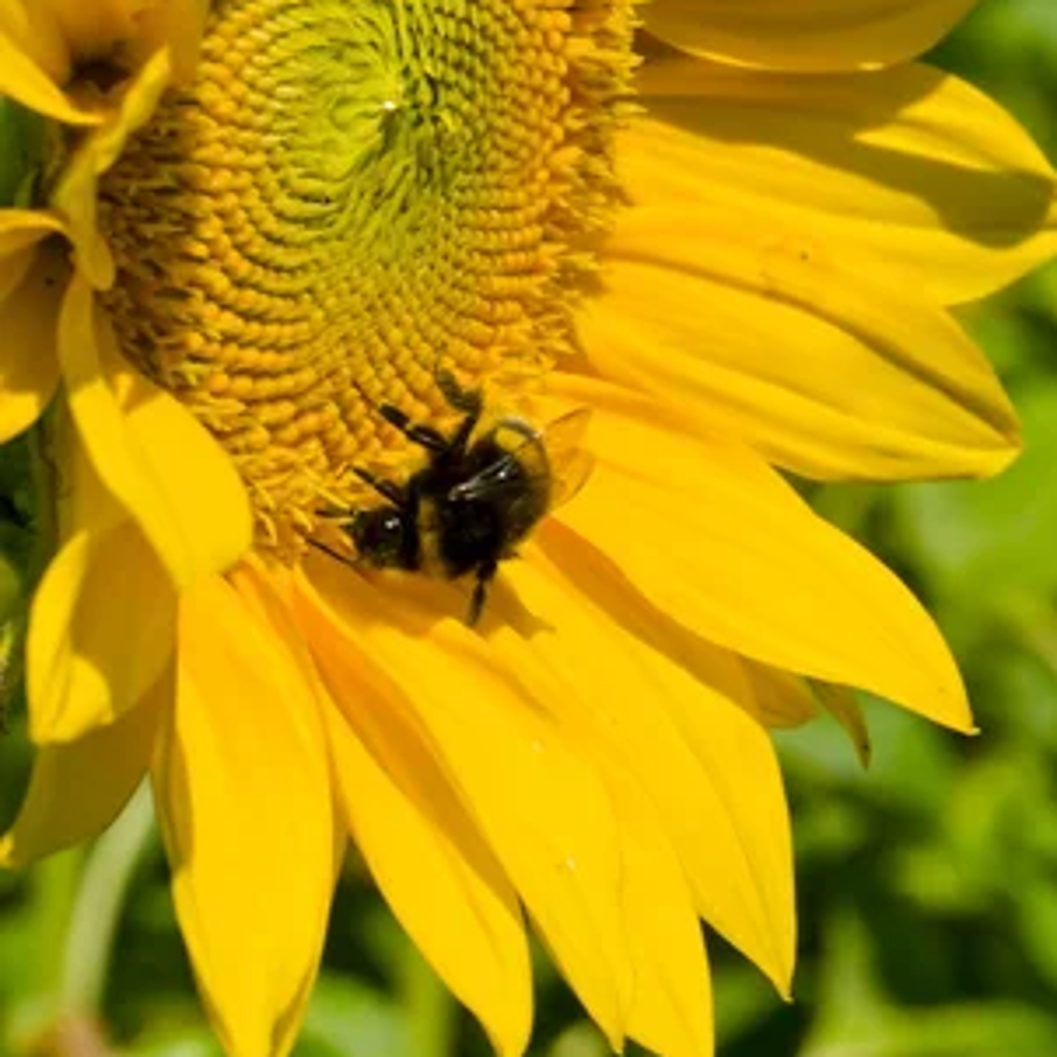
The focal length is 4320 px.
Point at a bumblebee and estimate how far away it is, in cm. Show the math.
Position in the image: (467, 495)
Endpoints: (334, 554), (586, 421)
Apparent size = √((586 − 334)² + (554 − 421)²) = 285 px
Actual size ≈ 2.6 cm
Distance from the camera = focal length × actual size ÷ apparent size = 4320 × 2.6 ÷ 285 = 39.4 cm
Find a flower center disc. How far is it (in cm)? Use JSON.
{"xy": [379, 82], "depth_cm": 38.4}
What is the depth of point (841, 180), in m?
0.416
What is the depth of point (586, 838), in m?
0.368
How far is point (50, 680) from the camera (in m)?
0.328
